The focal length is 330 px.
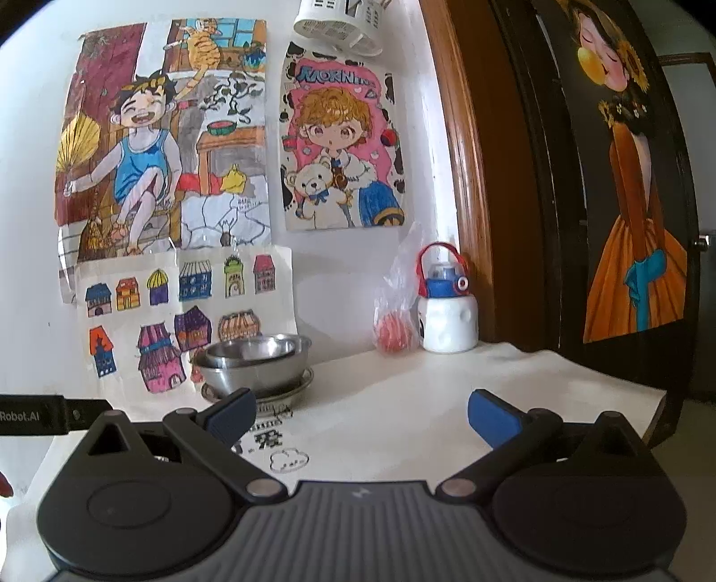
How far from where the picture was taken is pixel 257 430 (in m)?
0.375

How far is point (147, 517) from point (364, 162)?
0.663 metres

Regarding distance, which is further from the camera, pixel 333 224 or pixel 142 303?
pixel 333 224

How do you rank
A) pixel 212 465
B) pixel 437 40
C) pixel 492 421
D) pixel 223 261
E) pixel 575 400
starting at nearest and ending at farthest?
pixel 212 465 → pixel 492 421 → pixel 575 400 → pixel 223 261 → pixel 437 40

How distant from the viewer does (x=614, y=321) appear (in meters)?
0.761

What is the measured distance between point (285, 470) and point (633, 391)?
17.64 inches

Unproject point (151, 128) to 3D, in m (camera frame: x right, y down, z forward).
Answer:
(-0.347, -0.299, 0.398)

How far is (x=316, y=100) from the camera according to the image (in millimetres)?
543

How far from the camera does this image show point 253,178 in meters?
0.508

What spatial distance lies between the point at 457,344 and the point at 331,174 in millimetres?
389

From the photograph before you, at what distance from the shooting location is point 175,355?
1.552ft

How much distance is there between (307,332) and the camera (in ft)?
1.955

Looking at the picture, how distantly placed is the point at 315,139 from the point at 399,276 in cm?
30.2

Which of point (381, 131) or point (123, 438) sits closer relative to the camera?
point (123, 438)

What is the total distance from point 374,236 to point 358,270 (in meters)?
0.077

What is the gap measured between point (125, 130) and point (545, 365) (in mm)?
775

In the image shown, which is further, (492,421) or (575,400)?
(575,400)

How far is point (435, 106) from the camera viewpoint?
0.635 metres

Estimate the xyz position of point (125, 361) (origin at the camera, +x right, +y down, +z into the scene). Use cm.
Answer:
(-38.5, 8.2, 43.2)

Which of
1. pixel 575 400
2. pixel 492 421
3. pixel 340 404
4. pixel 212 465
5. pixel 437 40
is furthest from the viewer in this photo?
pixel 437 40

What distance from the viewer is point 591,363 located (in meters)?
0.778

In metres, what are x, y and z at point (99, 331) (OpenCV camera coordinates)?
(-0.420, 0.032, 0.403)

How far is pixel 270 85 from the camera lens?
49.0 centimetres
